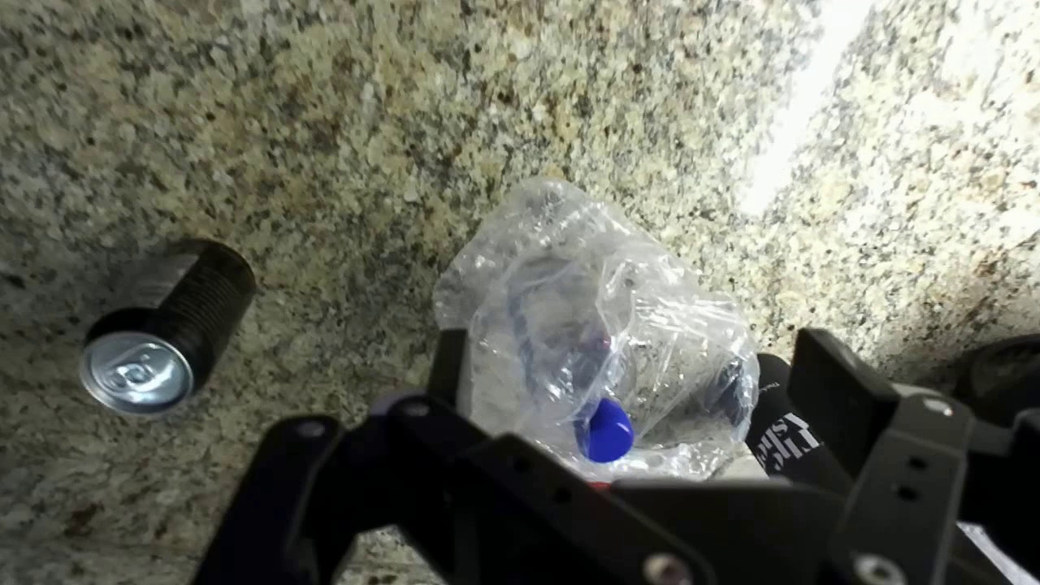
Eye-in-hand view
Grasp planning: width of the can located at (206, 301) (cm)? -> ~6.3 cm.
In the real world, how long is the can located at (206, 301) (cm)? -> ~12.6 cm.
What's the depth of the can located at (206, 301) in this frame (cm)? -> ~35.3 cm.
